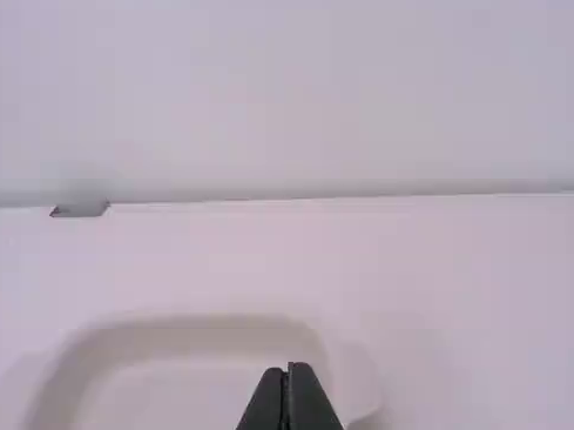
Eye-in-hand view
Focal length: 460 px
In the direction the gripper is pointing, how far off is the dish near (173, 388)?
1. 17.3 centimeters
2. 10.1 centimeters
1
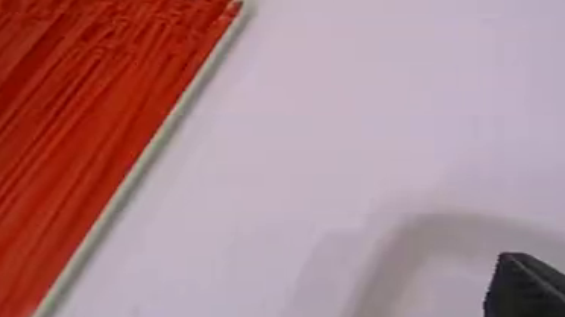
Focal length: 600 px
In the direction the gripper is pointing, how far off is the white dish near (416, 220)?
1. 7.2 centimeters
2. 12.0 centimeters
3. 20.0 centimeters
3
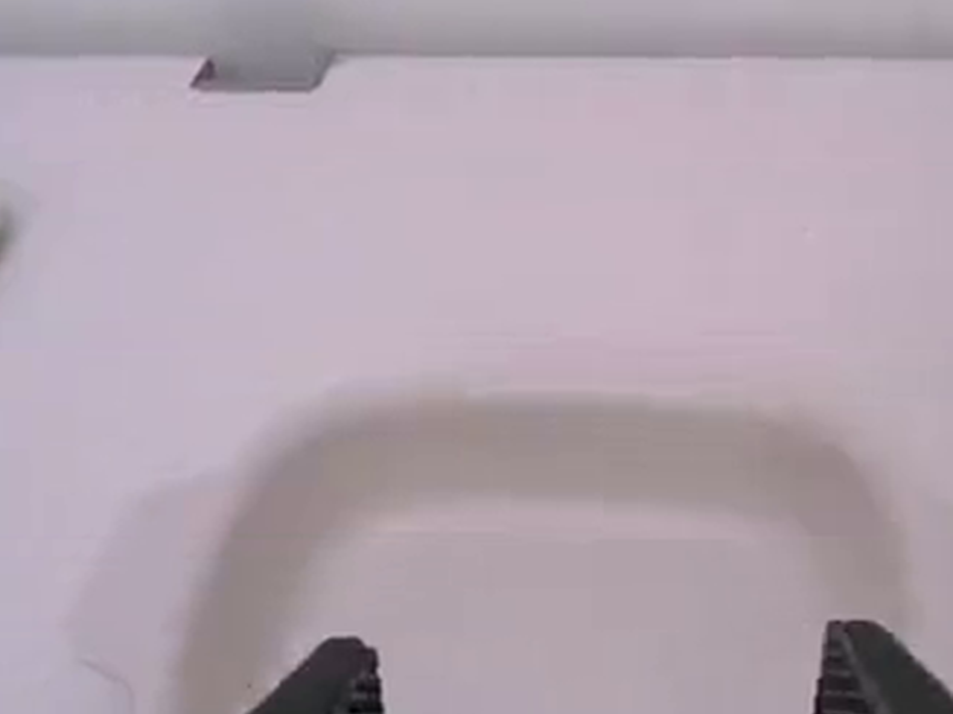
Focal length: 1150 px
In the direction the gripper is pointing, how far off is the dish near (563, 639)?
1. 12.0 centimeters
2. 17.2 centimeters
2
